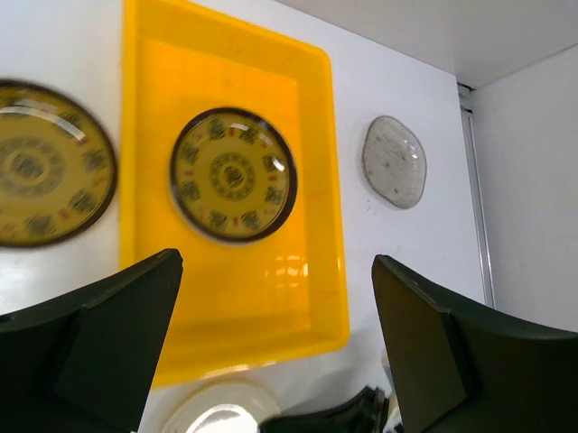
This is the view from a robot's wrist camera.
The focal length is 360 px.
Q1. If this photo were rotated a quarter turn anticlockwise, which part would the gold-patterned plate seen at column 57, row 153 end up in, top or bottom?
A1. bottom

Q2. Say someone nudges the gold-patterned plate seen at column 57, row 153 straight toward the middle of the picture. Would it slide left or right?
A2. right

